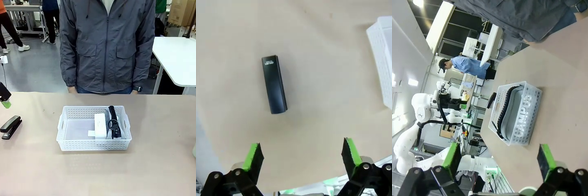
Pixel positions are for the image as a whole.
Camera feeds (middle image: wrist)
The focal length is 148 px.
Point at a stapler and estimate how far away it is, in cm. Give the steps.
Location: (274, 85)
Opposite edges: (268, 56), (279, 113)
Size in the image = √((279 − 268)² + (113 − 56)²) = 58 px
Real size ≈ 10.9 cm
Depth = focal length × real size ÷ size in the image = 148 × 10.9 ÷ 58 = 27.8 cm
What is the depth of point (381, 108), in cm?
33.8
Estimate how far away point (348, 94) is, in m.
0.329
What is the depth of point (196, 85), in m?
0.313
